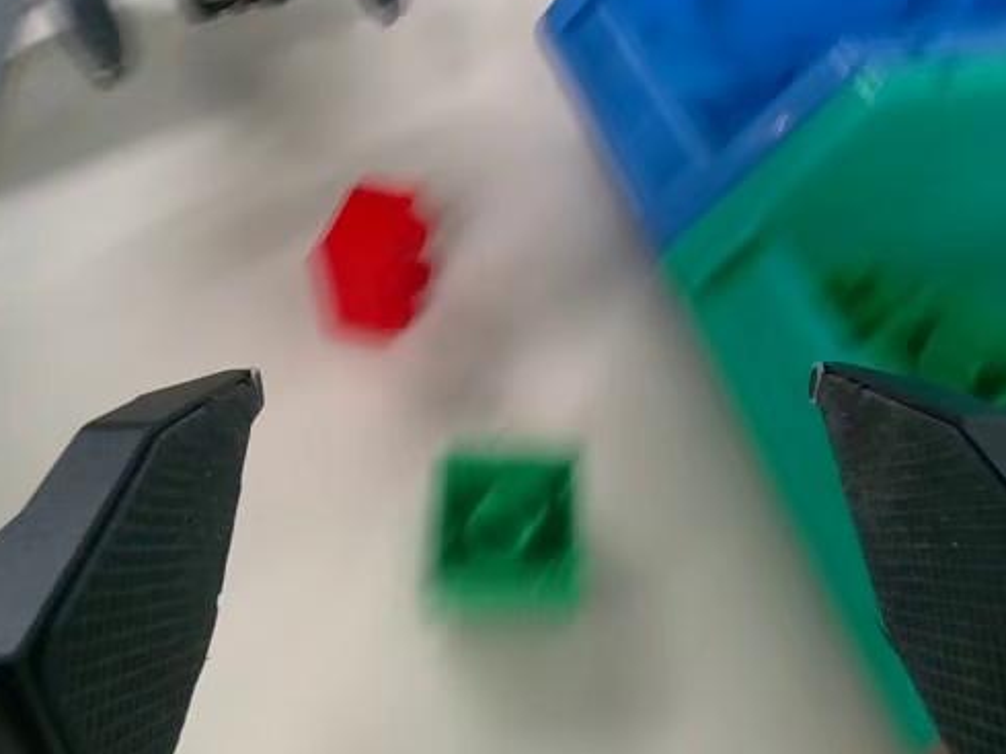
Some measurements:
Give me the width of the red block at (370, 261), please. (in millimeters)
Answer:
30
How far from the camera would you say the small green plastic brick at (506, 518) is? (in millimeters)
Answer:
171
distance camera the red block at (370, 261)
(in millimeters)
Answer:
210
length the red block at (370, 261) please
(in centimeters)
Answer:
4.3
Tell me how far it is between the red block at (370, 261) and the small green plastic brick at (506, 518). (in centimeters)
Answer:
7.7
